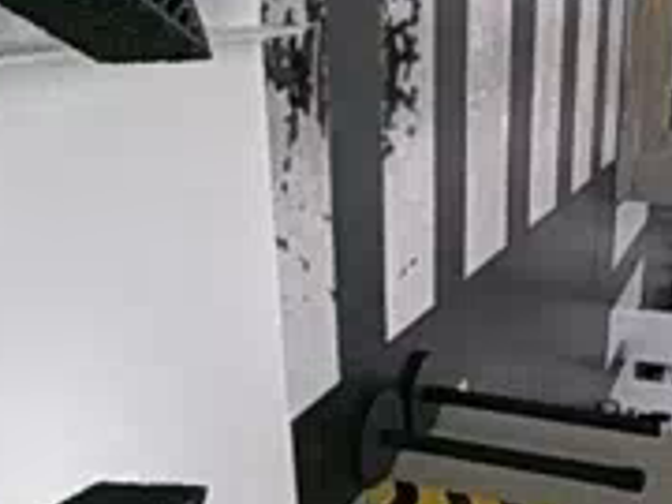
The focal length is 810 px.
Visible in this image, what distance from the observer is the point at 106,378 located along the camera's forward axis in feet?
1.75

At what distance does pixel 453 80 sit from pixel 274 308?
2.45m

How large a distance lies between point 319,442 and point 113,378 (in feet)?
6.26

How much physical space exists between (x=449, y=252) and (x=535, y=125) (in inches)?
48.28

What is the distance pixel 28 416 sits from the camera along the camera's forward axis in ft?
1.59

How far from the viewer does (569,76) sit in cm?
453.9

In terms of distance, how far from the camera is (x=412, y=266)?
112.19 inches

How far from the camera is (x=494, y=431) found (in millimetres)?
3185

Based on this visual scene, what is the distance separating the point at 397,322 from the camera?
2.79 metres

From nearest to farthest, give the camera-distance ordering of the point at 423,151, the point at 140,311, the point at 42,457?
the point at 42,457, the point at 140,311, the point at 423,151

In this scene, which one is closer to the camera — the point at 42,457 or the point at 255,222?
the point at 42,457

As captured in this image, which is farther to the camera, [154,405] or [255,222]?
[255,222]

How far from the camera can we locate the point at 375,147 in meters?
2.50

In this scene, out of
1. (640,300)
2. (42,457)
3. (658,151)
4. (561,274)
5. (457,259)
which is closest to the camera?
(42,457)

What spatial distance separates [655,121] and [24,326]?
7142 mm

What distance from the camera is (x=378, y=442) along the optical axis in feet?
8.69

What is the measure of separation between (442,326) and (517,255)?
3.383ft

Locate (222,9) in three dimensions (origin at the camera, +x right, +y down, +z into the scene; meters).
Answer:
(-0.073, -0.165, 0.581)

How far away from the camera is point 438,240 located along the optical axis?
3.03 meters

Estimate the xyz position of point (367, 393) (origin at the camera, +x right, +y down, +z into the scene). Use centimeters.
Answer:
(11.3, 45.9, 263.4)

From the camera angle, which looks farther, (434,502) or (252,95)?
(434,502)

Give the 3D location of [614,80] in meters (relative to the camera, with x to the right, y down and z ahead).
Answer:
(2.076, -1.291, 5.808)

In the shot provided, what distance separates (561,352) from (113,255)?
4972 millimetres
